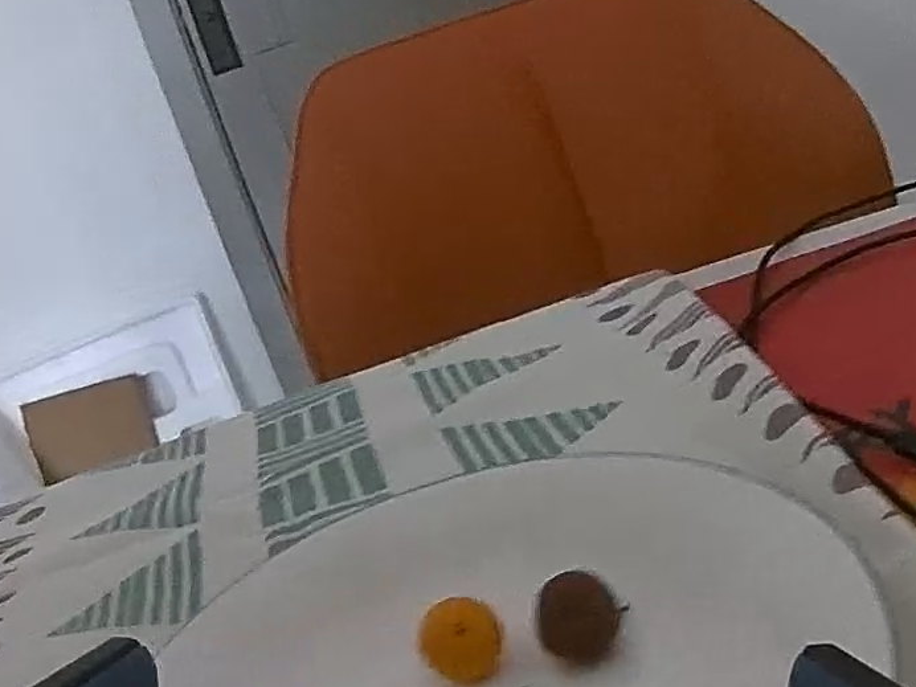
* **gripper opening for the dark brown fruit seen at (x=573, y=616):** 24 mm
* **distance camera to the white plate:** 257 mm
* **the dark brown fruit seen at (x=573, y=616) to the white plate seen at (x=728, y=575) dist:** 44 mm
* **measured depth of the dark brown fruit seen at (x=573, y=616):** 266 mm
